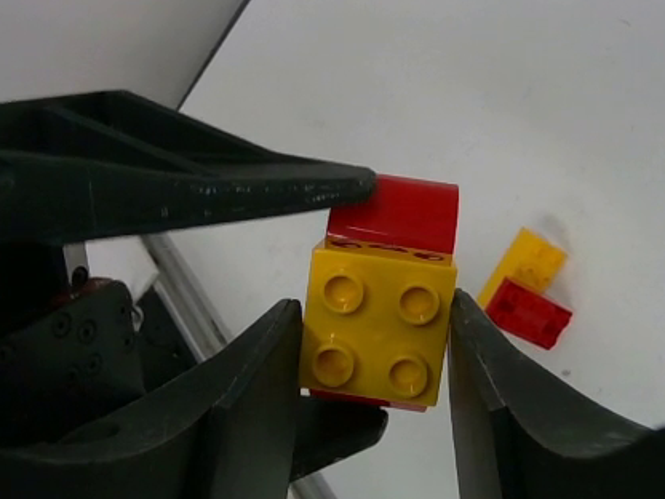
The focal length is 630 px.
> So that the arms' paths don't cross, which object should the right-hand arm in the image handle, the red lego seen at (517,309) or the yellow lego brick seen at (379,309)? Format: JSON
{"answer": "the red lego"}
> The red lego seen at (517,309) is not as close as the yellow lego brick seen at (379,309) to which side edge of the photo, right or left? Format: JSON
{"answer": "left"}
